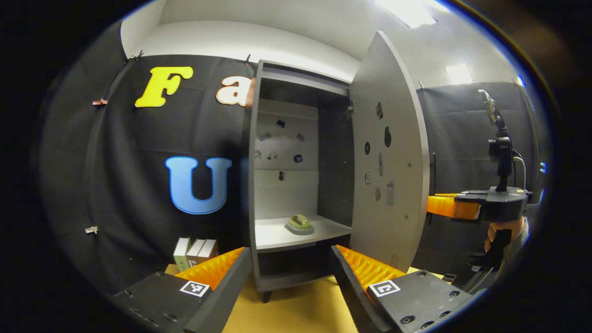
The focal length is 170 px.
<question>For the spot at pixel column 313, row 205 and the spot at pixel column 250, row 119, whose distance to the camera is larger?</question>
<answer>spot at pixel column 313, row 205</answer>
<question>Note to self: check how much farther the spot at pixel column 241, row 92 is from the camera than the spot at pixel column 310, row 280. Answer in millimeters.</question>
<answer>419</answer>
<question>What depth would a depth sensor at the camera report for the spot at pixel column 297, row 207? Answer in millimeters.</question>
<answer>790</answer>
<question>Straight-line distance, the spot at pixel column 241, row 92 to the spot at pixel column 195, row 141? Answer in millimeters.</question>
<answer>424</answer>
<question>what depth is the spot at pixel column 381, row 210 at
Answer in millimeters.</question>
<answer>406</answer>
